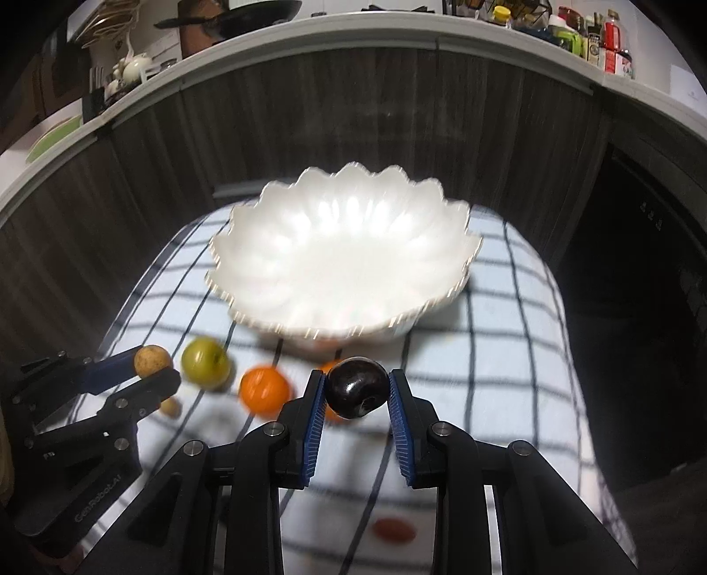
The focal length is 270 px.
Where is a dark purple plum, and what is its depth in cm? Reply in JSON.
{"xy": [355, 393], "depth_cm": 10.8}
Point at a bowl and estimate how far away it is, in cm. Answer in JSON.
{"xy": [340, 261], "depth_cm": 32.0}
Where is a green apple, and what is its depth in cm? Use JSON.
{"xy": [205, 357], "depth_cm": 20.6}
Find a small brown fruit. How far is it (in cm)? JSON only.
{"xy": [170, 406], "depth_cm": 19.8}
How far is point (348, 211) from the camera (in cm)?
36.6
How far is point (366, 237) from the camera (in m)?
0.35
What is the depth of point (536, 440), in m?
0.17
